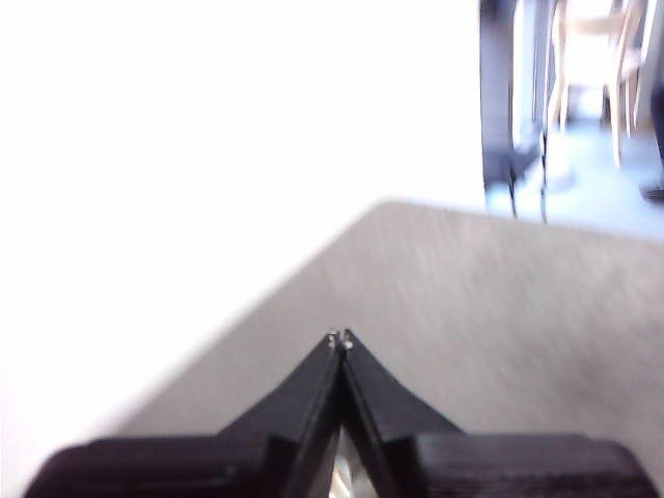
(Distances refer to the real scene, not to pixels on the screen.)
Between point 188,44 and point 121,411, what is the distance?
1.821 feet

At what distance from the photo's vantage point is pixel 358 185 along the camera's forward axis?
1.034 metres

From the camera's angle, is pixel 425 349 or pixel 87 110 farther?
pixel 425 349

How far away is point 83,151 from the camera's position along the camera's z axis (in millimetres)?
590

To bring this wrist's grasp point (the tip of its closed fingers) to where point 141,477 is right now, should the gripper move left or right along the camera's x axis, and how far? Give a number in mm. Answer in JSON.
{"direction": "left", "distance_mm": 22}

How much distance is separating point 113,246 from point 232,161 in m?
0.229

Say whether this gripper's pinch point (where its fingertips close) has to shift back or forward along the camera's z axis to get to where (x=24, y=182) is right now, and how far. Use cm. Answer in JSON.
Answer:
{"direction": "forward", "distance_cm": 41.4}

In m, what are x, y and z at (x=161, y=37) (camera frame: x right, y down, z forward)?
(-0.236, -0.281, 0.628)

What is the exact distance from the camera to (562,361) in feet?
2.257

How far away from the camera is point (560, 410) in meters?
0.626

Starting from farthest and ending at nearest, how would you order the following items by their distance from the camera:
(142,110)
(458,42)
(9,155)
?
(458,42), (142,110), (9,155)

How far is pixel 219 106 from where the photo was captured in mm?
725

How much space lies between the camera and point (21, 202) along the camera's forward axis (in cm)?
54.9

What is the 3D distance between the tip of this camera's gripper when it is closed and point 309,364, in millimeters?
26

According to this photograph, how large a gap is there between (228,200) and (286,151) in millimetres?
147

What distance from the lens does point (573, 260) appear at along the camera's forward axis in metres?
0.871

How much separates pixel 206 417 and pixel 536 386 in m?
0.498

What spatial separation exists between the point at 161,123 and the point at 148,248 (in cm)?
18.1

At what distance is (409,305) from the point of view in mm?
857

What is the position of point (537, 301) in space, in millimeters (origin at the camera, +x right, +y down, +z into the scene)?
(336, 88, 801)

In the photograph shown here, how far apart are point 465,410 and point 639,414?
0.703 feet

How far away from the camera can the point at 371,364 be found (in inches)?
4.27

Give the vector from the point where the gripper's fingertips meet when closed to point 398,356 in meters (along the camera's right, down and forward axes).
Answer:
(0.096, 0.145, 0.626)

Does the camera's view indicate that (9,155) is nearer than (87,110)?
Yes

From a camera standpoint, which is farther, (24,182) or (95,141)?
(95,141)

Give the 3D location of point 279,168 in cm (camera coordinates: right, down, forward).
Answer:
(-10.8, -14.7, 85.0)

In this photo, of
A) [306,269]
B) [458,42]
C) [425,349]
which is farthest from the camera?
[458,42]
